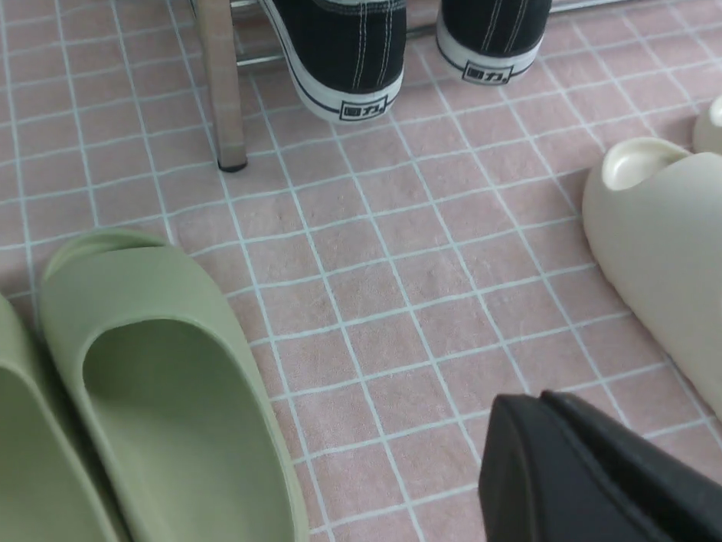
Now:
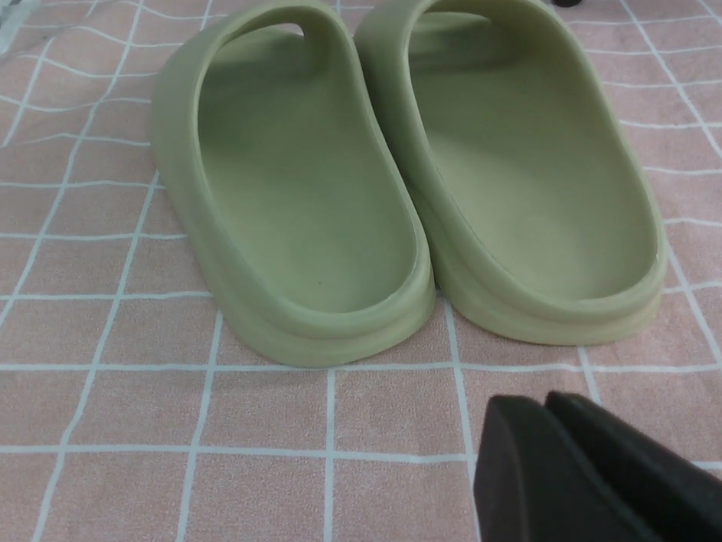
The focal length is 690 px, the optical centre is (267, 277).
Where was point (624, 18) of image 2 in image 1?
[281, 184]
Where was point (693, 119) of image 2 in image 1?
[334, 318]
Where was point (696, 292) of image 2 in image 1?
[334, 530]
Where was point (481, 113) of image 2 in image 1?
[164, 370]
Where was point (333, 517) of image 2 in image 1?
out of view
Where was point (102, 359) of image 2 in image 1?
out of view
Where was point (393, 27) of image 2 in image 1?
[65, 358]
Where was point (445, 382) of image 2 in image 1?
out of view
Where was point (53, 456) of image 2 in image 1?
out of view
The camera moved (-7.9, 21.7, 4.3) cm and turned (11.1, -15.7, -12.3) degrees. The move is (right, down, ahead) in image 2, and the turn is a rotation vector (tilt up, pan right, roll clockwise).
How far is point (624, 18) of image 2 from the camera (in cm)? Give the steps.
In image 1: (281, 184)
Lens distortion: small
Without the rotation = (281, 184) rotated by (-11.1, 15.7, 12.3) degrees = (481, 343)
Shift in y = 343 - 18 = 325 px
Pixels from centre = 343 - 277 = 66 px
Depth = (focal length * move down - pixels from centre * move ahead) / shift = (690 * 21.7 - 66 * 4.3) / 325 = (14973 - 283.8) / 325 = 14689.2 / 325 = 45.2 cm
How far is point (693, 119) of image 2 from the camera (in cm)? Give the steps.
In image 1: (334, 318)
Lens distortion: small
Without the rotation = (334, 318) rotated by (-11.1, 15.7, 12.3) degrees = (513, 499)
Shift in y = 499 - 119 = 380 px
Pixels from centre = 499 - 277 = 222 px
Depth = (focal length * move down - pixels from centre * move ahead) / shift = (690 * 21.7 - 222 * 4.3) / 380 = (14973 - 954.6) / 380 = 14018.4 / 380 = 36.9 cm
